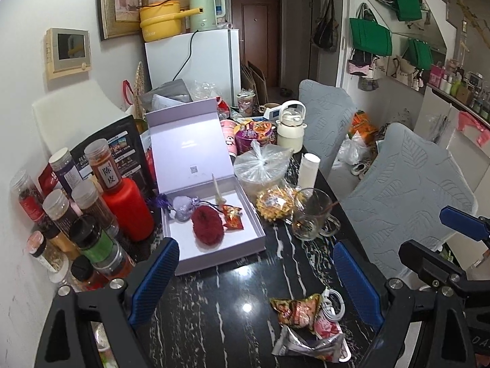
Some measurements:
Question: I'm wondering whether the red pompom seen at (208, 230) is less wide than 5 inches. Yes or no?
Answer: yes

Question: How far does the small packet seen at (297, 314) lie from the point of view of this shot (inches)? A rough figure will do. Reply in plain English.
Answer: The small packet seen at (297, 314) has a depth from the camera of 13 inches.

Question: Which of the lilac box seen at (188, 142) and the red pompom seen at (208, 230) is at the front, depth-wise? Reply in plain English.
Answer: Of the lilac box seen at (188, 142) and the red pompom seen at (208, 230), nearest the camera position is the red pompom.

